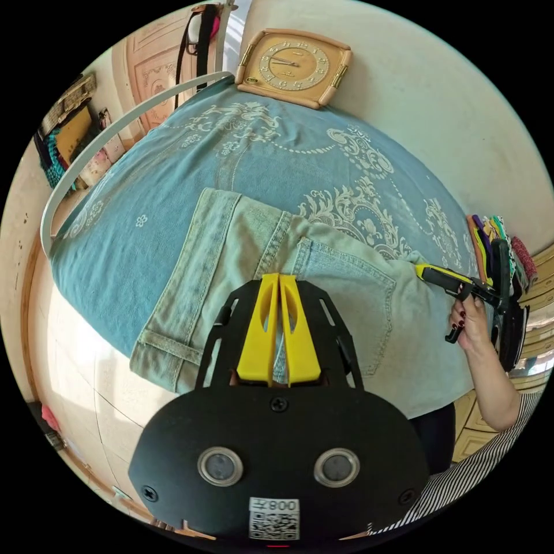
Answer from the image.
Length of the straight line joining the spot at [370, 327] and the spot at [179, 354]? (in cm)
Best guess: 26.3 cm.
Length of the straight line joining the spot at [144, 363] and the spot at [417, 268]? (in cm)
Best guess: 45.2 cm.
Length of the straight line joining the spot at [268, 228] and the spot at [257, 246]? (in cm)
Best guess: 2.6 cm.
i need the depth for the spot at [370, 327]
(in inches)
Approximately 8.7 in.
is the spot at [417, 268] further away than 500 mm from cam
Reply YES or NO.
NO
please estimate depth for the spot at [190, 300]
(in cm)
Maybe 17.6 cm.
